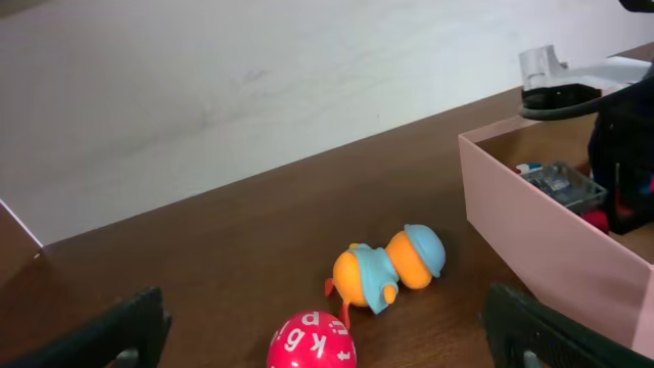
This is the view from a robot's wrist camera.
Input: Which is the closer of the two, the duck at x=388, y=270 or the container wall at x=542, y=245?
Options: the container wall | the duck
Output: the container wall
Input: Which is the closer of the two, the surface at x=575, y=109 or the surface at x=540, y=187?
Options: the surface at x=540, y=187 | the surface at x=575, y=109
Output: the surface at x=575, y=109
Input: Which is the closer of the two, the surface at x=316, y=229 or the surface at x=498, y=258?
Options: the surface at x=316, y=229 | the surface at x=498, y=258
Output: the surface at x=498, y=258
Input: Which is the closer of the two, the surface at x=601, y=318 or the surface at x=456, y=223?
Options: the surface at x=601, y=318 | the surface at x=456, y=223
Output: the surface at x=601, y=318
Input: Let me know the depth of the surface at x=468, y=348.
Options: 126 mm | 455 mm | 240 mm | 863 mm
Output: 240 mm
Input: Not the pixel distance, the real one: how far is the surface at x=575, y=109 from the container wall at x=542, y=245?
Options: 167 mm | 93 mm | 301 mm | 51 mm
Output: 93 mm
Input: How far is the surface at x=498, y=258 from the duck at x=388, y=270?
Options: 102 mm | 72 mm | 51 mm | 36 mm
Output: 102 mm
